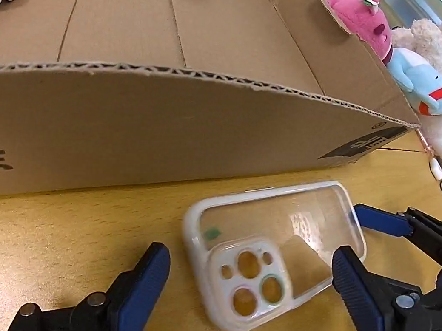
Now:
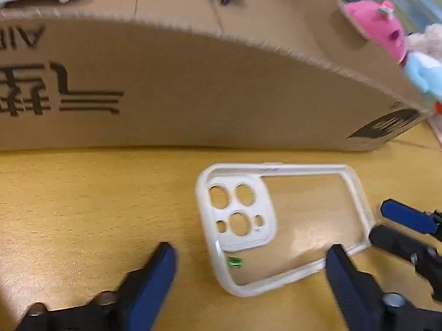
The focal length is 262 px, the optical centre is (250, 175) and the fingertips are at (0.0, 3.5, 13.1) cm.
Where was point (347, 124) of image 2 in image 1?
[324, 145]
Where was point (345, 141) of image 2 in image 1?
[319, 160]
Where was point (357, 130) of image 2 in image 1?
[334, 149]
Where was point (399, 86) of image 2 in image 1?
[383, 95]
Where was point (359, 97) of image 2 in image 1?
[341, 119]
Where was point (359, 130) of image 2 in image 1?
[336, 149]
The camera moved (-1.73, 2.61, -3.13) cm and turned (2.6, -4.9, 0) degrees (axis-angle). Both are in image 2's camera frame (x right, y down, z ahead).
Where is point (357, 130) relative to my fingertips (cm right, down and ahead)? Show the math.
Same point in image 1: (334, 149)
Lens distortion: too large to triangulate
Estimated depth ≈ 18.3 cm
Right of the camera ≈ 8.0 cm
Down from the camera ≈ -3.4 cm
From the fingertips = (right, down, depth) - fingertips = (8.0, -3.4, 18.3) - (0.0, 3.5, 13.1) = (8.0, -6.9, 5.2) cm
Is that point where the fingertips would close? no
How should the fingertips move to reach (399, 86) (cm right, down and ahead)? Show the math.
Same point in image 1: (383, 95)
Lens distortion: too large to triangulate
Estimated depth ≈ 24.8 cm
Right of the camera ≈ 16.8 cm
Down from the camera ≈ -10.0 cm
From the fingertips = (right, down, depth) - fingertips = (16.8, -10.0, 24.8) - (0.0, 3.5, 13.1) = (16.8, -13.5, 11.7) cm
Is that point where the fingertips would close? no
